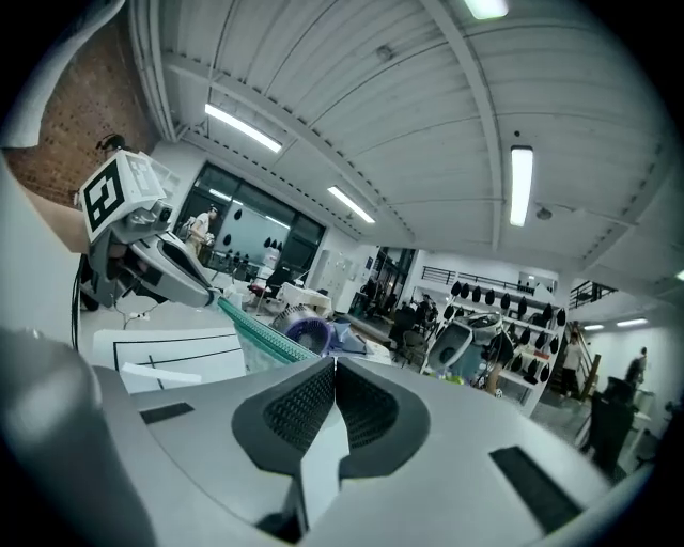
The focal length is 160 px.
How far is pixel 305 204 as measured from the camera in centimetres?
365.6

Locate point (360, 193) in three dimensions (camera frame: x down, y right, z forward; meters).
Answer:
(-1.596, 0.421, 2.845)

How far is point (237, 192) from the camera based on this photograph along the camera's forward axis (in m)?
3.03

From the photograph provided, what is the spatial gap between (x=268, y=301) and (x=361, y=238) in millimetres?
2941

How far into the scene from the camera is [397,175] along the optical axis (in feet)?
6.67

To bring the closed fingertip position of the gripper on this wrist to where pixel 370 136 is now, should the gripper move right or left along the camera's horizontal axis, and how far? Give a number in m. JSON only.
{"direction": "right", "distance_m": 0.384}

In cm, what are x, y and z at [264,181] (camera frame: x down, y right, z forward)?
(-209.4, -159.9, 300.4)

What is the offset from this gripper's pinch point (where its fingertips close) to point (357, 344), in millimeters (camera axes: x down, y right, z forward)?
(397, 134, 928)

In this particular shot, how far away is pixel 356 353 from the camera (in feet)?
3.28

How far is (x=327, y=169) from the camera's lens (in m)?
2.42

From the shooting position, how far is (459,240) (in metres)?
2.96

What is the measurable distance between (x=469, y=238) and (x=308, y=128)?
3402 mm

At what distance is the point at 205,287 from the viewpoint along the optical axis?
156 mm

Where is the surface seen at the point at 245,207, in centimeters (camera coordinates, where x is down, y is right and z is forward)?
(-159.9, -212.6, 321.4)

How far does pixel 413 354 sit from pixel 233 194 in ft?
16.41

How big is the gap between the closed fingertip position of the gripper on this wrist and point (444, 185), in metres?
2.59

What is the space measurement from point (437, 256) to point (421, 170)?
418.5cm

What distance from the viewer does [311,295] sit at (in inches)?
106.69

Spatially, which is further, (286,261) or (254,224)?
(286,261)

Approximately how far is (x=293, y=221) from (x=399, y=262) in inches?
130.35

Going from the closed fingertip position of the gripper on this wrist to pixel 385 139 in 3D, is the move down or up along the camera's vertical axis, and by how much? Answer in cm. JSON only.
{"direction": "up", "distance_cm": 167.2}

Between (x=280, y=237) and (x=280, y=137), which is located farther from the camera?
(x=280, y=237)

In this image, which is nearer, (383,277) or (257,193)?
(257,193)

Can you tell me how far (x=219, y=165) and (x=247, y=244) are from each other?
1.89 metres

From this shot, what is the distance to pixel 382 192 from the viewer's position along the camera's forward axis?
2579 millimetres

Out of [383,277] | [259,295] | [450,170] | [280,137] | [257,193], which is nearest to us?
[450,170]

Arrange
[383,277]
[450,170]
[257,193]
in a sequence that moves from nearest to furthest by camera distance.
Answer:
[450,170] < [257,193] < [383,277]
